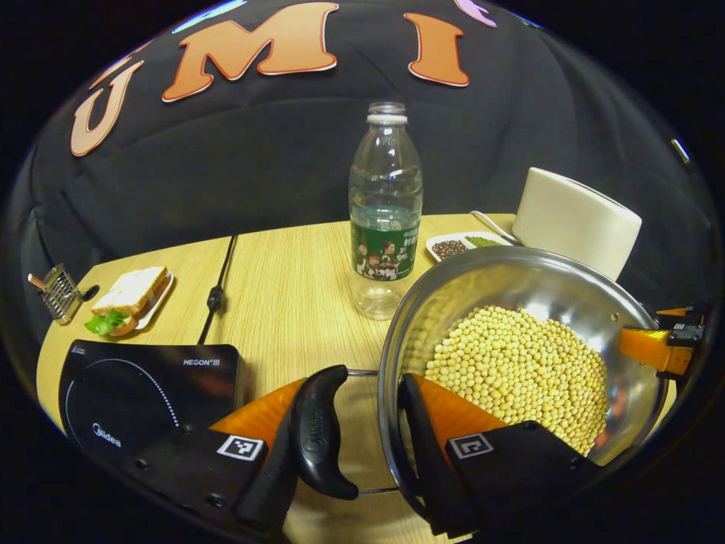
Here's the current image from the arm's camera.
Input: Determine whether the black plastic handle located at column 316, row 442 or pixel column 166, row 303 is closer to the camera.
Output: black plastic handle located at column 316, row 442
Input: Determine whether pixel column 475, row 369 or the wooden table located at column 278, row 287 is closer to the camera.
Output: pixel column 475, row 369
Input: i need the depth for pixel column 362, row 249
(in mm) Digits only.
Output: 176
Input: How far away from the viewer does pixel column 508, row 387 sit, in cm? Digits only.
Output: 14.5
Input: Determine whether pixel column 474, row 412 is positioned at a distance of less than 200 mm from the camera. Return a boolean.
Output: True
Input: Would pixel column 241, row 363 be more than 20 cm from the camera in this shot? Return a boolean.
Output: False
